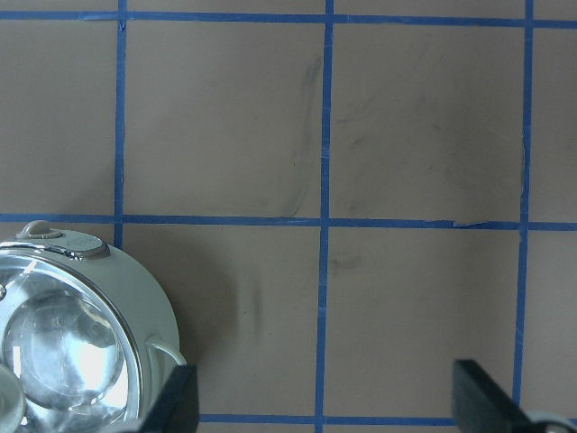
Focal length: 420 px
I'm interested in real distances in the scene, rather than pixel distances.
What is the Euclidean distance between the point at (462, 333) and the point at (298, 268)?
20.8 cm.
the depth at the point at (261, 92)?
48.6 cm.
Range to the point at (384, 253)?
49.2 cm.
